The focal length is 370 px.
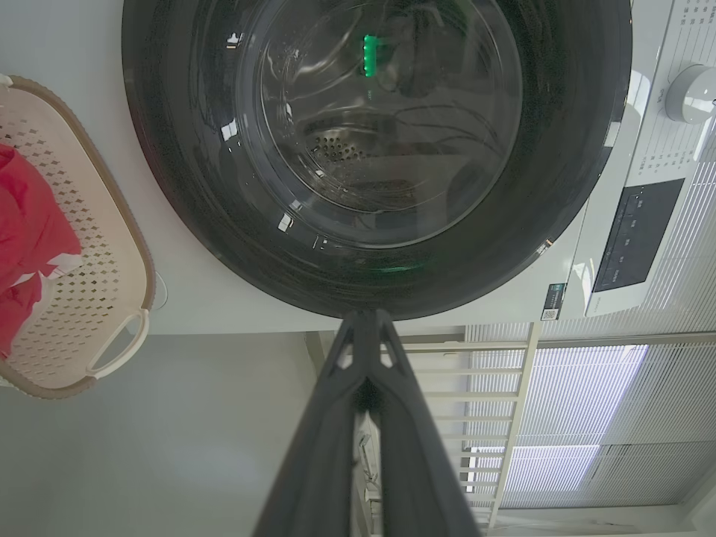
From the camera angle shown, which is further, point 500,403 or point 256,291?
point 500,403

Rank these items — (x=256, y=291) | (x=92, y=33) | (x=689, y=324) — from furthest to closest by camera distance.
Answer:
(x=689, y=324), (x=256, y=291), (x=92, y=33)

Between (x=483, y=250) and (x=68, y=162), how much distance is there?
1.611 feet

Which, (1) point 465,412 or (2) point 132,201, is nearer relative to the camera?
(2) point 132,201

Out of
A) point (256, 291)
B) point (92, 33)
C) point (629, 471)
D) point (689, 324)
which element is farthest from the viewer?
point (629, 471)

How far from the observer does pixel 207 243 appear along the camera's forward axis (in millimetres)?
435

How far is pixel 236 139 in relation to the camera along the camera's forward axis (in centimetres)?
40.6

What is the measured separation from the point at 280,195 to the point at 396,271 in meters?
0.172

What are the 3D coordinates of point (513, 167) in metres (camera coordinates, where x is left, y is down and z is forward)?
(-0.165, -0.106, 0.374)

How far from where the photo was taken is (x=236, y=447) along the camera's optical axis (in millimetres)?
987

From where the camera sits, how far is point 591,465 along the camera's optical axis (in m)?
2.173

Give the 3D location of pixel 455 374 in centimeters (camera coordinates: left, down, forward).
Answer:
(-49.5, 53.7, 182.3)

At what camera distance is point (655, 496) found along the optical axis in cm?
226.4

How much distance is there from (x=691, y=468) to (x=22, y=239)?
3.181 m

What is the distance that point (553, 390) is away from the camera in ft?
6.190

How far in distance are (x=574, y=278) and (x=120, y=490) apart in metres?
0.757

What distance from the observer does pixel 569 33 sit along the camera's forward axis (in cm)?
29.6

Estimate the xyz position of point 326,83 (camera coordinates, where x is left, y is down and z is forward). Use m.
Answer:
(0.036, -0.212, 0.406)

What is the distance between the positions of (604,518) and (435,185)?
302.0 centimetres

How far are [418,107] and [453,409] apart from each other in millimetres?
1882

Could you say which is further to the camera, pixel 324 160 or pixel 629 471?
pixel 629 471

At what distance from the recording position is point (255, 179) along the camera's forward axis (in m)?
0.425

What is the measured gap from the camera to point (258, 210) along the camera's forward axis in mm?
423
